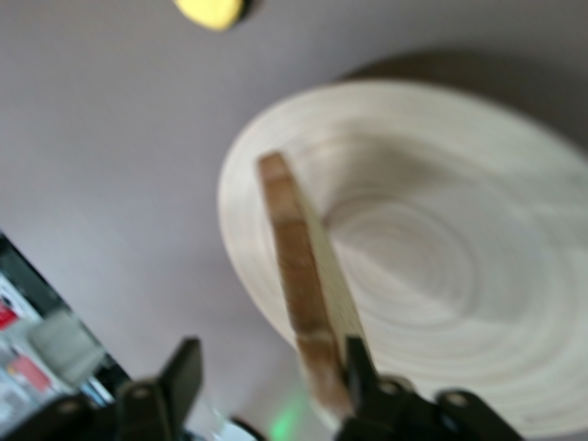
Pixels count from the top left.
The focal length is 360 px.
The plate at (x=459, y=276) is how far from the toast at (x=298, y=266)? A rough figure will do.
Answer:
138 millimeters
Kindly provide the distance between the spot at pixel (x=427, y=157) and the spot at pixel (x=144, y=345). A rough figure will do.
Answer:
733 millimeters
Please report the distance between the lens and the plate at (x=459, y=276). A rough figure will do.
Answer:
239 millimeters
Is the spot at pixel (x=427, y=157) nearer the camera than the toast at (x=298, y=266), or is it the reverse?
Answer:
the toast at (x=298, y=266)
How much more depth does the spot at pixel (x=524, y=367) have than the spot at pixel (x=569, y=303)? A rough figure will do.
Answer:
45 millimeters
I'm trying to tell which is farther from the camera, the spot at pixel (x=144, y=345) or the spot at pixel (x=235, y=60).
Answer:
the spot at pixel (x=144, y=345)
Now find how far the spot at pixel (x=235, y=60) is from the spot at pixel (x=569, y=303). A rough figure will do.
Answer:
282 millimeters
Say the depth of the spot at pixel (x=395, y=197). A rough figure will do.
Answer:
232 millimeters
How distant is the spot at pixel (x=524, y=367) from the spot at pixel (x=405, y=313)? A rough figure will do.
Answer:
89 millimeters
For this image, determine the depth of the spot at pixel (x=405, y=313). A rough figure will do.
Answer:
298 millimeters
